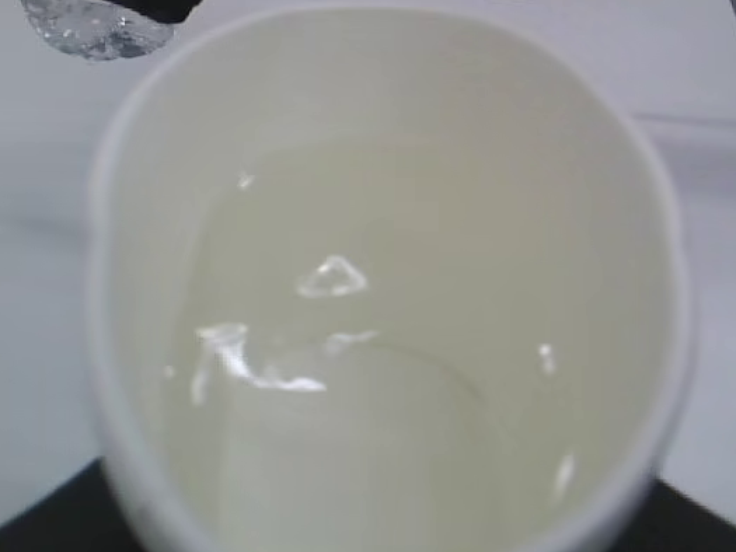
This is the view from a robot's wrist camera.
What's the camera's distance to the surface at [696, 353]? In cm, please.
24.5 cm.
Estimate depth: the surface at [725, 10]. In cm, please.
46.0 cm.
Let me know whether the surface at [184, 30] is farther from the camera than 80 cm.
No.
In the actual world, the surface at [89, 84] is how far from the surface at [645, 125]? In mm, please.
306 mm.
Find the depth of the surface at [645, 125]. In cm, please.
35.8 cm.
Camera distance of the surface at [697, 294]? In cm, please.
26.4 cm.
